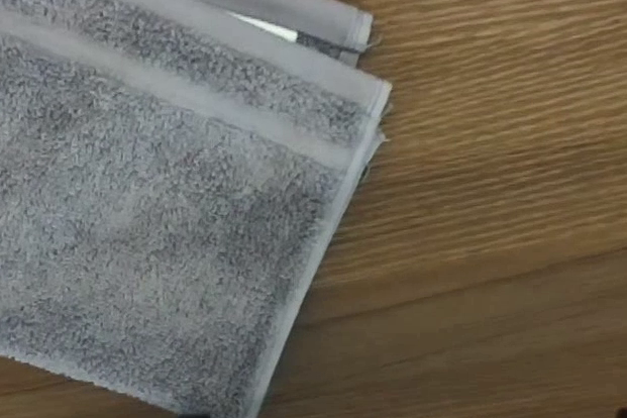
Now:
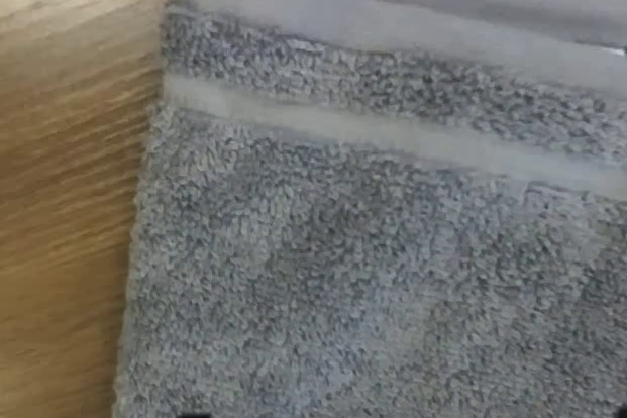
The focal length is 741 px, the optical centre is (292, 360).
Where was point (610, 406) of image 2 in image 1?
[262, 294]
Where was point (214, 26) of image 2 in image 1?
out of view
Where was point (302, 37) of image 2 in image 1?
out of view
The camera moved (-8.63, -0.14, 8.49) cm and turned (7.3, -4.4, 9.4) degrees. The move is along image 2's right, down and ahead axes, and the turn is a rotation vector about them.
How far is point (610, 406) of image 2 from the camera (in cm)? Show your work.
Same point in image 1: (262, 294)
Lens distortion: small
With the camera's turn undone = (262, 294) rotated by (-7.3, 4.4, -9.4) degrees = (316, 389)
Disparity in x = 316 − 610 = -294 px
Pixels from centre = 316 − 292 = 24 px
Depth = (focal length × move right − pixels from centre × move ahead) / disparity = (741 × (-8.63) − 24 × 8.49) / (-294) = (-6394.83 − 203.76) / (-294) = -6598.59 / (-294) = 22.4 cm
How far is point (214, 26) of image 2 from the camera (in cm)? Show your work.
Same point in image 1: out of view, so can't triangulate
Depth ≈ 19.1 cm
